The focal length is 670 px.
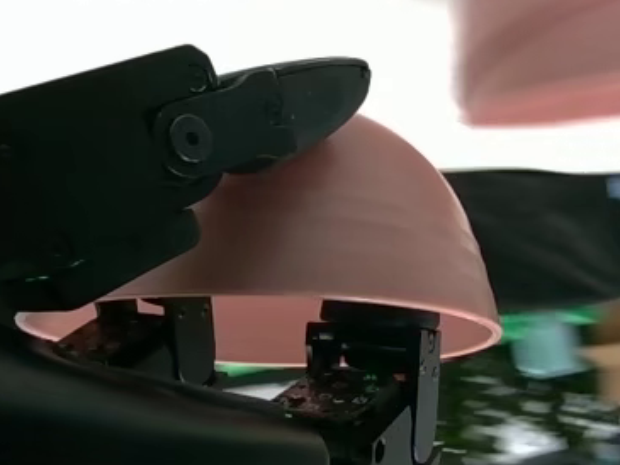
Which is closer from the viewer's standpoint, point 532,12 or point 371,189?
point 371,189

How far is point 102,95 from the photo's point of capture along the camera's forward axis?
0.099 metres

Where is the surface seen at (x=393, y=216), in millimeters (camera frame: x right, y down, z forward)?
(17, -3, 136)

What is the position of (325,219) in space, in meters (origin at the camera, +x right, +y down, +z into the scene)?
(0.003, -0.002, 0.132)

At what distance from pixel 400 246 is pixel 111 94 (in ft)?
0.203

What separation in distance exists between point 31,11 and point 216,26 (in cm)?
7.3

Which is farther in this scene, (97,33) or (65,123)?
(97,33)

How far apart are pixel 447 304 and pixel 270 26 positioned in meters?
0.202

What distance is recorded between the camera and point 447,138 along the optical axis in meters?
0.508

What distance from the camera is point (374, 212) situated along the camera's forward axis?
0.444 feet

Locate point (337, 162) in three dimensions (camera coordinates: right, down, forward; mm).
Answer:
(6, -15, 140)

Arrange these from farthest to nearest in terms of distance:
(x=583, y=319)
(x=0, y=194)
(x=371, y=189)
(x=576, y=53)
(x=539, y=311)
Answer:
(x=583, y=319) > (x=539, y=311) > (x=576, y=53) > (x=371, y=189) > (x=0, y=194)

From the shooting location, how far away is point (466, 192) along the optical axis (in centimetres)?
95.1

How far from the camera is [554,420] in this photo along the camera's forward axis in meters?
3.724

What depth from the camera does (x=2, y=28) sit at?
0.266m

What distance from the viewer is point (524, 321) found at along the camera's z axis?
3.272ft

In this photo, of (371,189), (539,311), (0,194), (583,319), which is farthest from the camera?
(583,319)

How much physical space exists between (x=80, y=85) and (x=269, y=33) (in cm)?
22.0

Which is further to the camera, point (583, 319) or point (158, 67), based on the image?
point (583, 319)

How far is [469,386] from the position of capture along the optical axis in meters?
3.607

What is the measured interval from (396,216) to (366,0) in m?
0.183

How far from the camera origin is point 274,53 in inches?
12.79

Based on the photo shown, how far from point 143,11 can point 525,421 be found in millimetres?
3860
